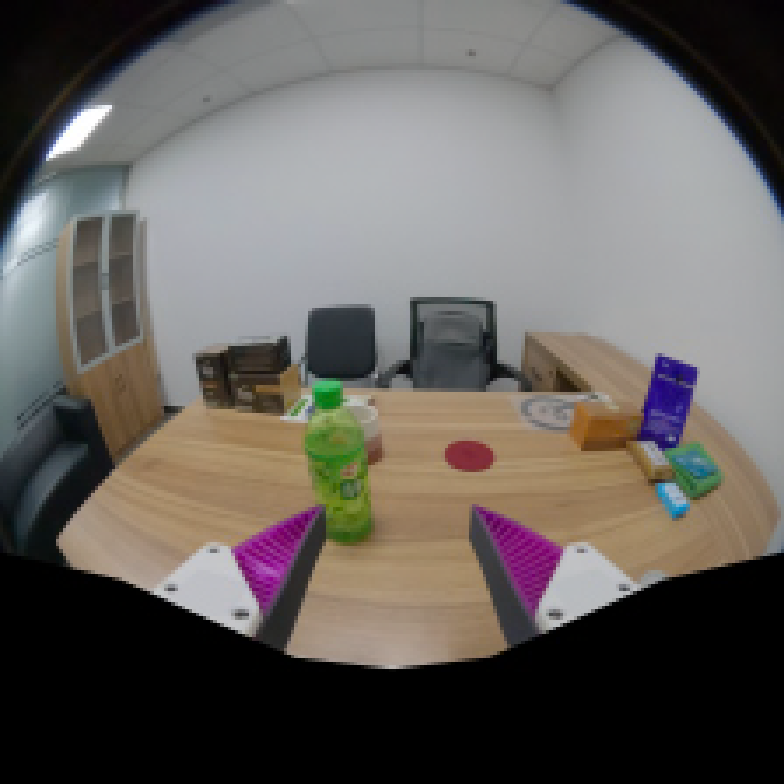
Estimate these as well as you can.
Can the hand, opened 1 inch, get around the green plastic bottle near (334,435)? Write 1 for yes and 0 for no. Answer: 0
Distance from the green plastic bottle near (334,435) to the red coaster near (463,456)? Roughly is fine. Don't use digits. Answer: eleven inches
